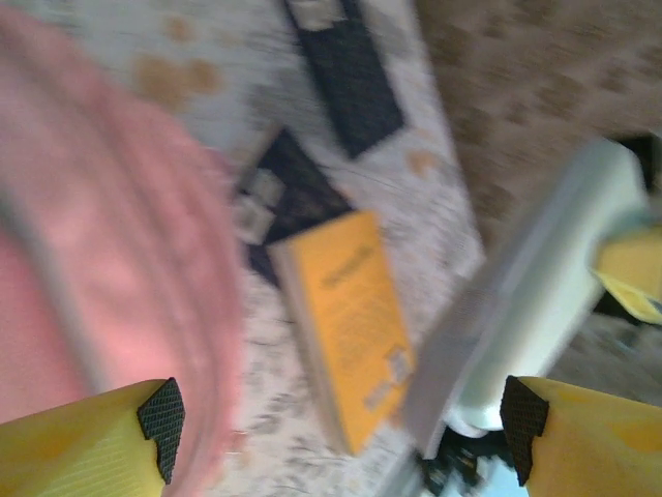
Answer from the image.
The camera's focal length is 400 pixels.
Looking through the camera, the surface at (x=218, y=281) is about 24.0 cm away.
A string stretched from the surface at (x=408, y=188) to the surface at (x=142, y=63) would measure 35.4 cm.
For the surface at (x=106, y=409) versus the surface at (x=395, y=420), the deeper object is the surface at (x=395, y=420).
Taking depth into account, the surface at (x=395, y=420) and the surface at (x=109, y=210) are 38.8 cm apart.
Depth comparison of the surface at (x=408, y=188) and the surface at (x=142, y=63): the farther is the surface at (x=408, y=188).
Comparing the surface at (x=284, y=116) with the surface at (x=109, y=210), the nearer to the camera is the surface at (x=109, y=210).
